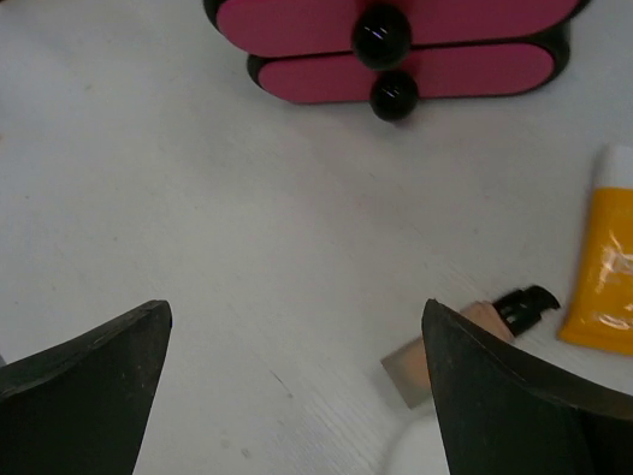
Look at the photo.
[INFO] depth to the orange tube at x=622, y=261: 25cm.
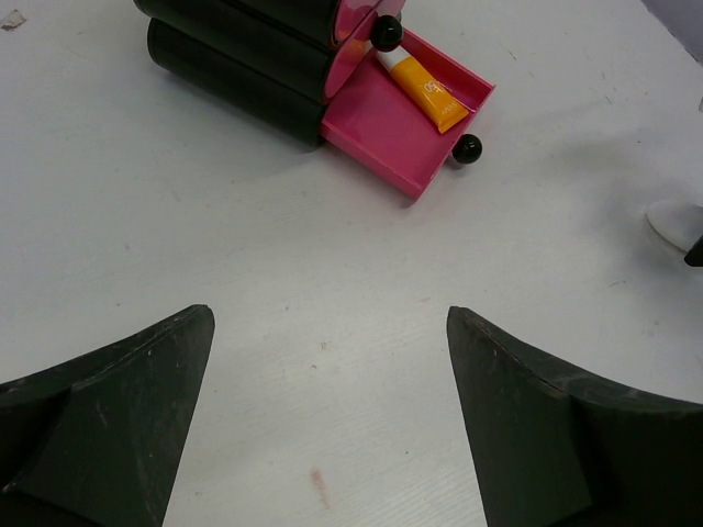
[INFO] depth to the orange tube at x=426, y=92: 46cm.
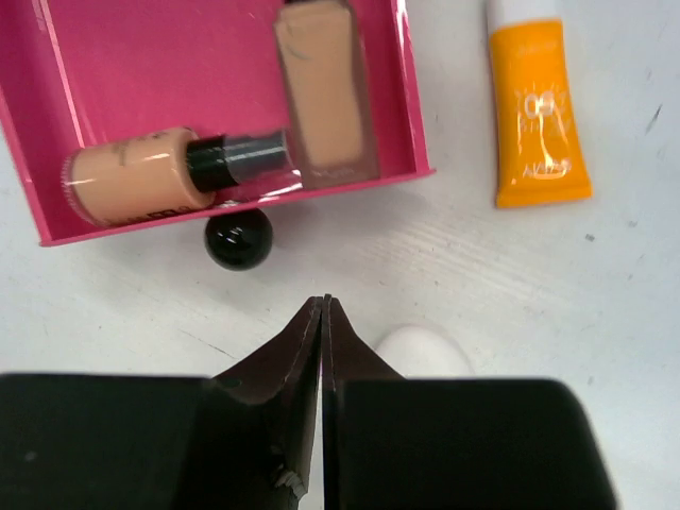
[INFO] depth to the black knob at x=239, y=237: 18cm.
